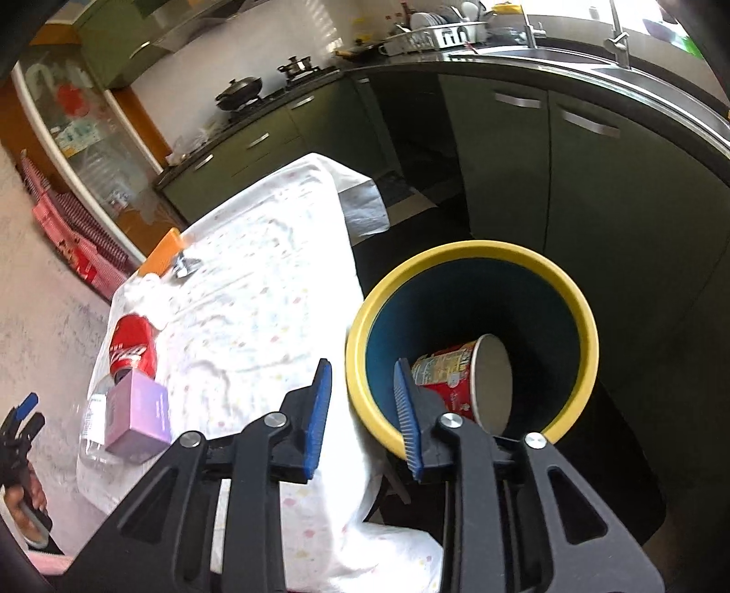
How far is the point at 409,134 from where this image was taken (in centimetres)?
108.8

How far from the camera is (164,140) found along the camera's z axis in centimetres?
146.9

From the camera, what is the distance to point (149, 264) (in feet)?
1.54

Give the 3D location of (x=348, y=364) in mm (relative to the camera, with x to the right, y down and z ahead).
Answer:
(-11, 55, 233)

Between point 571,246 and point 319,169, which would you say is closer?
point 319,169

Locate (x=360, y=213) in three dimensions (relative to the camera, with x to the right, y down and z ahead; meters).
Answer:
(-0.003, -0.188, 0.583)

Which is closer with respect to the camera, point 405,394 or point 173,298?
point 405,394

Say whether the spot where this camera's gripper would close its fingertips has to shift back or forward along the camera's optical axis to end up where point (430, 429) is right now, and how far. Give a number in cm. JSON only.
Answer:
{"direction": "back", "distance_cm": 5.2}

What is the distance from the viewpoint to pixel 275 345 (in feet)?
0.83

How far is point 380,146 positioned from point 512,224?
1187 mm

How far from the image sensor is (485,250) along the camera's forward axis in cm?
29.2

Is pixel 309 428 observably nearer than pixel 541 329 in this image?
Yes

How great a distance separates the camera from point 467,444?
66 millimetres

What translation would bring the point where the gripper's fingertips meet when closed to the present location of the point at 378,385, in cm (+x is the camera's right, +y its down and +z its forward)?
(1.5, 4.3, 12.6)

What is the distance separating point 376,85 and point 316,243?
1171 mm

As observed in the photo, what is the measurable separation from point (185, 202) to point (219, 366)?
1.66m

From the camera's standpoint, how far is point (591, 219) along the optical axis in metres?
0.42

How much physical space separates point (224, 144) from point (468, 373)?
5.488 ft

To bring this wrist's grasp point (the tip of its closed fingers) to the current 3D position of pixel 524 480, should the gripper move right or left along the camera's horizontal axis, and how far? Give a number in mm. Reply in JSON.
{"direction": "right", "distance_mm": 44}

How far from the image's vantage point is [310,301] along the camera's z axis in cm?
27.2

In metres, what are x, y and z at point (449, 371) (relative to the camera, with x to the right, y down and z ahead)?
(0.108, 0.088, 0.325)

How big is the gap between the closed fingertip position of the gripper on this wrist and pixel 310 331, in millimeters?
129

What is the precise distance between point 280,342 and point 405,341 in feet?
0.54

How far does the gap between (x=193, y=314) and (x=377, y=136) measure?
5.336ft

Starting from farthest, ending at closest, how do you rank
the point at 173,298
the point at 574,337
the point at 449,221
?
the point at 449,221 > the point at 173,298 > the point at 574,337

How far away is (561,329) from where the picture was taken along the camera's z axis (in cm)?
23.6

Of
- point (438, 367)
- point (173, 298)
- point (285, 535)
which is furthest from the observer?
point (173, 298)
